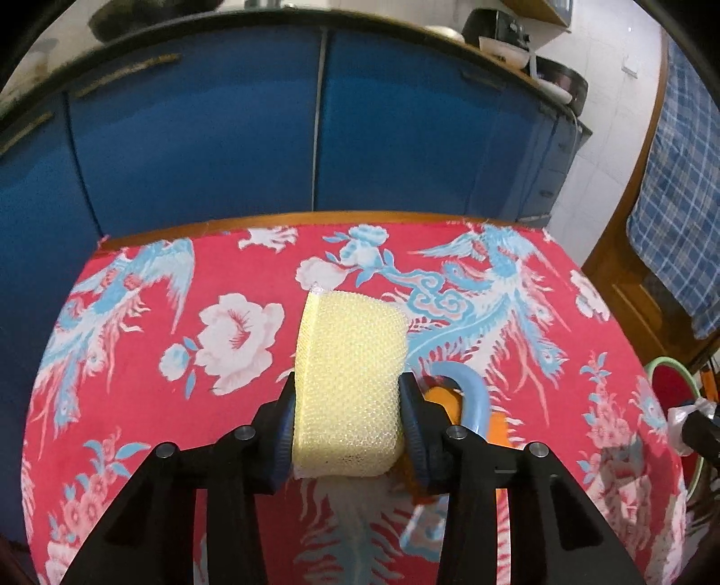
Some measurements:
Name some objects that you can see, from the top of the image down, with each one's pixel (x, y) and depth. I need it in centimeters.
- blue cabinet: [404, 126]; 44.0 cm
- blue cabinet: [521, 131]; 57.5 cm
- blue cabinet: [562, 143]; 70.7 cm

